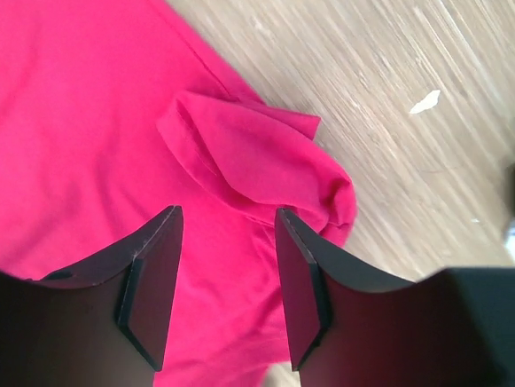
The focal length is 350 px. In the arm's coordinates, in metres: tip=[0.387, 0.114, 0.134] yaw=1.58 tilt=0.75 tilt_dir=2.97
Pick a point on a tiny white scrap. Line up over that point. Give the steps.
Tiny white scrap: at (429, 102)
Going straight down, the gripper lands at: (205, 180)
Offset right in the picture ~ 0.186 m
Offset up in the picture ~ 0.058 m
Picture right, in the arm's axes = (cos(yaw), sin(yaw)) = (cos(1.58), sin(1.58)) = (-0.009, 1.000)
Picture up, in the arm's axes = (-sin(yaw), cos(yaw)) = (-1.000, -0.009)
Move = offset right * picture right + offset up * picture up = 0.186 * (-0.009, 1.000) + 0.058 * (-1.000, -0.009) = (-0.060, 0.185) m
New position = tip + move = (0.387, 0.114) + (-0.060, 0.185) = (0.327, 0.299) m
Length of the move = sqrt((-0.060)**2 + 0.185**2) = 0.194 m
Lined up to begin with (within 0.02 m)? 0.194 >= 0.02, so no
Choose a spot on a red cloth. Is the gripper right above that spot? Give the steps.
Red cloth: at (96, 115)
Going straight down, the gripper lands at: (205, 180)
Offset right in the picture ~ -0.078 m
Offset up in the picture ~ 0.045 m
Picture right, in the arm's axes = (cos(yaw), sin(yaw)) = (cos(1.58), sin(1.58)) = (-0.009, 1.000)
Picture up, in the arm's axes = (-sin(yaw), cos(yaw)) = (-1.000, -0.009)
Move = offset right * picture right + offset up * picture up = -0.078 * (-0.009, 1.000) + 0.045 * (-1.000, -0.009) = (-0.044, -0.078) m
New position = tip + move = (0.387, 0.114) + (-0.044, -0.078) = (0.343, 0.036) m
Length of the move = sqrt((-0.044)**2 + (-0.078)**2) = 0.090 m
Lined up (within 0.02 m)? 0.090 >= 0.02, so no
